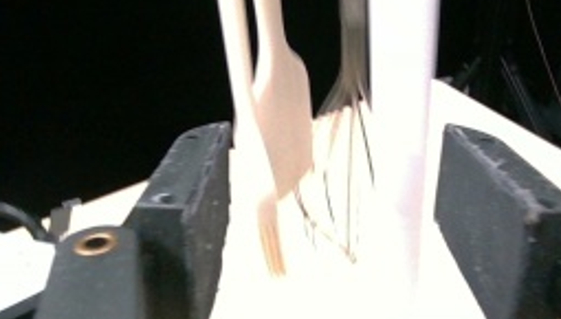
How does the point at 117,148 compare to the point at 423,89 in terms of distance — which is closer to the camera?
the point at 423,89

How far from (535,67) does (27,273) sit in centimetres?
151.0

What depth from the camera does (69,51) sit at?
983mm

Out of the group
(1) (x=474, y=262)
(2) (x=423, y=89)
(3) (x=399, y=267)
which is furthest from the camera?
(3) (x=399, y=267)

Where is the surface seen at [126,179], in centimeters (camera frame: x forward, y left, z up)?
(120.8, 38.4, -4.8)

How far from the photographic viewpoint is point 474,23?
147.3cm

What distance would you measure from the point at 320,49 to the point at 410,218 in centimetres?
112.9

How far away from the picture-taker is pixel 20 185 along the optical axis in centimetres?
111.0

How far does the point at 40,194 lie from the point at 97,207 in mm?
719

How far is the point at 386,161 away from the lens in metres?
0.16

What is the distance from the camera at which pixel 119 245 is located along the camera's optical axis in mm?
67

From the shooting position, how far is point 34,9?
2.992 feet

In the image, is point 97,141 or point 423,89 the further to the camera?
point 97,141

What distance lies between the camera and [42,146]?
1.08 meters

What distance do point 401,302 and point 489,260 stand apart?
0.413 ft

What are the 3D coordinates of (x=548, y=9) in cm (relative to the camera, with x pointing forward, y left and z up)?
(131.2, -76.3, 42.5)

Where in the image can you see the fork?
[247, 122]

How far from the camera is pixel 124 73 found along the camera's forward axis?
105.4 centimetres
